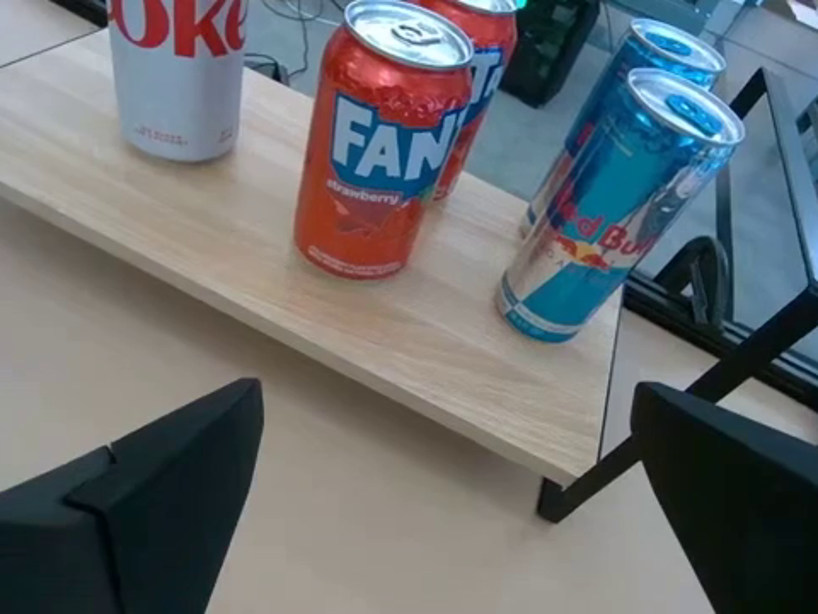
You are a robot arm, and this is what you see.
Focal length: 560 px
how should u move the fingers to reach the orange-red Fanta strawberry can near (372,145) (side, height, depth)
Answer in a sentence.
Move the gripper 0.9 inches left, 1.5 inches up and 5.3 inches forward.
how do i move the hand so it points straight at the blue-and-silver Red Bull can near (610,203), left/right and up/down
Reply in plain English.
3.1 inches right and 0.6 inches up to line up with the blue-and-silver Red Bull can near (610,203).
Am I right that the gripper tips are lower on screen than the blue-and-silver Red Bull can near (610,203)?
Yes.
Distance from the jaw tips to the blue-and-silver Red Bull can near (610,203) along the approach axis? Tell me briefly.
About 5.7 inches.
